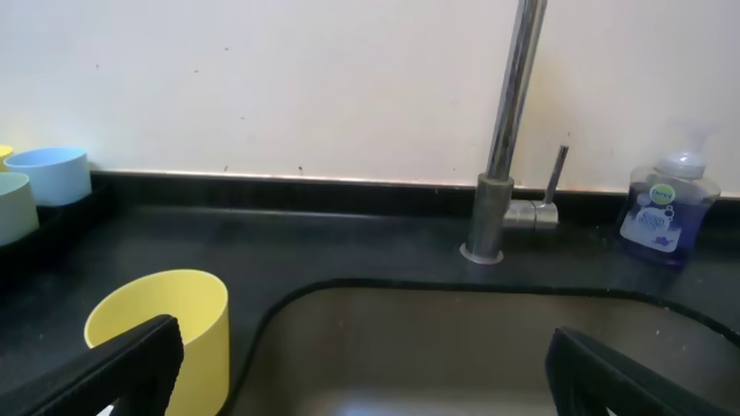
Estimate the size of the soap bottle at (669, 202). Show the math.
Real size ~ 13.1 cm
Endpoints: (653, 261), (684, 152)
Size in pixels = sqrt((684 - 653)**2 + (261 - 152)**2) = 113 px
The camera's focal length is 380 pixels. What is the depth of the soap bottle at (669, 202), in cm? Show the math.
Distance = focal length * real size / size in pixels = 380 * 13.1 / 113 = 44.1 cm
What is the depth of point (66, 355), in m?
0.295
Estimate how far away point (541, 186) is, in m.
0.509
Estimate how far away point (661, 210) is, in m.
0.432
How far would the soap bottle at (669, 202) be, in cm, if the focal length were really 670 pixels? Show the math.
Distance = focal length * real size / size in pixels = 670 * 13.1 / 113 = 77.7 cm
